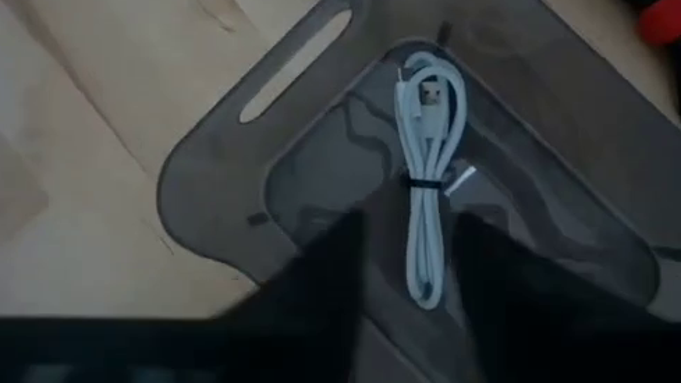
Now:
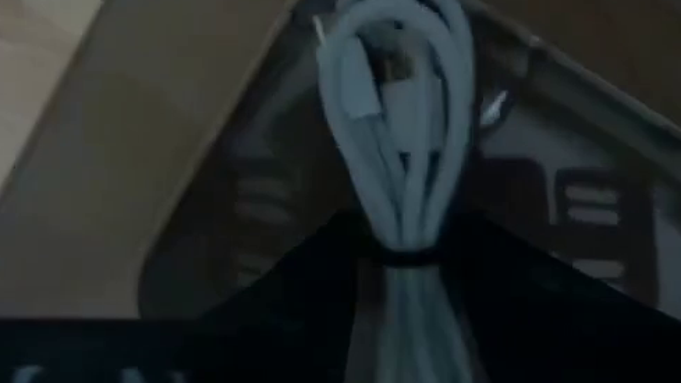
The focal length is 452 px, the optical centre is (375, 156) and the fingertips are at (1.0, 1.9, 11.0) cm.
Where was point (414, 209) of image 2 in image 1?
[432, 163]
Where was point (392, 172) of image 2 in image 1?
[422, 146]
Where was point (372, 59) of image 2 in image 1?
[420, 93]
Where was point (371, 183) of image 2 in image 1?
[415, 147]
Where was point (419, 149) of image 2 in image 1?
[437, 137]
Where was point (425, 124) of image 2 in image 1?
[441, 126]
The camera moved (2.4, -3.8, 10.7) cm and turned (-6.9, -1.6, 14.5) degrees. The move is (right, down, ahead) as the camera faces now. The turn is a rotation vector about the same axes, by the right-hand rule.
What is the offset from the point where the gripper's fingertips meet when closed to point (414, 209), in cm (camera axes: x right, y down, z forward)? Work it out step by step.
In image 1: (432, 163)
Lens distortion: small
Corrected for the turn = (432, 163) rotated by (6.9, 1.6, -14.5) degrees = (438, 93)
Shift in y = 93 - 209 = -116 px
Pixels from centre = 93 - 156 = -63 px
Depth = (focal length × move down - pixels from centre × move ahead) / shift = (452 × (-3.8) - (-63) × 10.7) / (-116) = (-1717.6 - (-674.1)) / (-116) = -1043.5 / (-116) = 9.0 cm
Right of the camera = (x - centre x) × depth / focal length = (414 - 375) × 9.0 / 452 = 0.8 cm
Down from the camera = (y - centre y) × depth / focal length = (209 - 156) × 9.0 / 452 = 1.1 cm
From the fingertips = (right, down, depth) - fingertips = (0.8, 1.1, 9.0) - (1.0, 1.9, 11.0) = (-0.2, -0.8, -2.0) cm
Between the fingers? maybe
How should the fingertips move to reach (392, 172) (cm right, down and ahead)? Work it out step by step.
In image 1: (422, 146)
Lens distortion: small
Corrected for the turn = (422, 146) rotated by (6.9, 1.6, -14.5) degrees = (424, 78)
Shift in y = 78 - 172 = -94 px
Pixels from centre = 78 - 156 = -78 px
Depth = (focal length × move down - pixels from centre × move ahead) / shift = (452 × (-3.8) - (-78) × 10.7) / (-94) = (-1717.6 - (-834.6)) / (-94) = -883 / (-94) = 9.4 cm
Right of the camera = (x - centre x) × depth / focal length = (392 - 375) × 9.4 / 452 = 0.4 cm
Down from the camera = (y - centre y) × depth / focal length = (172 - 156) × 9.4 / 452 = 0.3 cm
From the fingertips = (right, down, depth) - fingertips = (0.4, 0.3, 9.4) - (1.0, 1.9, 11.0) = (-0.6, -1.6, -1.6) cm
Between the fingers? no
